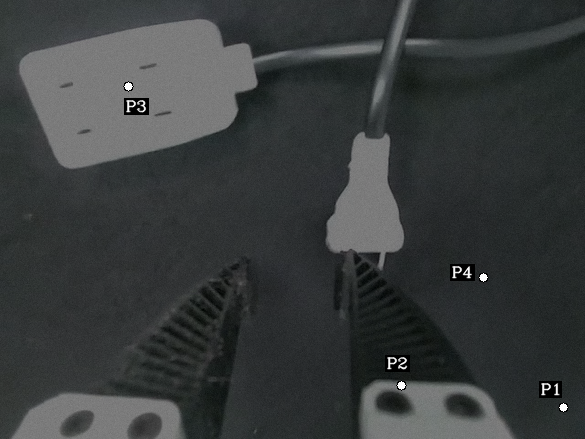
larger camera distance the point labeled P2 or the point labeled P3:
point labeled P3
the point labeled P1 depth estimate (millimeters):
188
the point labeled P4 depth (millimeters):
158
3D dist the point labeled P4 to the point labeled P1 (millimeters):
87
